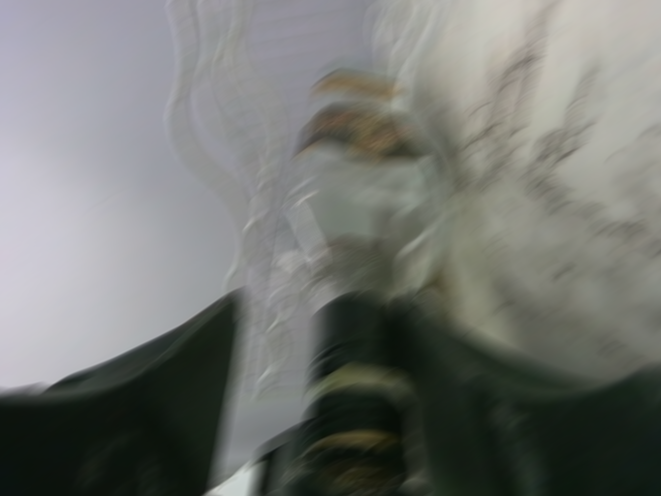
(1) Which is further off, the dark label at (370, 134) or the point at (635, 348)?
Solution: The dark label at (370, 134).
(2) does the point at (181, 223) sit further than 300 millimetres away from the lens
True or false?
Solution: True.
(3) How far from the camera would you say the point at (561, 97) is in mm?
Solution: 84 millimetres.
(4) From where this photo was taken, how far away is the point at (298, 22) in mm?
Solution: 482 millimetres.
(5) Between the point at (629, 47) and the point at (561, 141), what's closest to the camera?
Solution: The point at (629, 47).
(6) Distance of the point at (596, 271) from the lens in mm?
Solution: 78 millimetres.
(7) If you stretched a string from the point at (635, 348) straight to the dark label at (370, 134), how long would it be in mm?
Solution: 151 millimetres.
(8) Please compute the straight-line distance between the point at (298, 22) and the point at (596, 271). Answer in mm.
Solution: 500 millimetres.
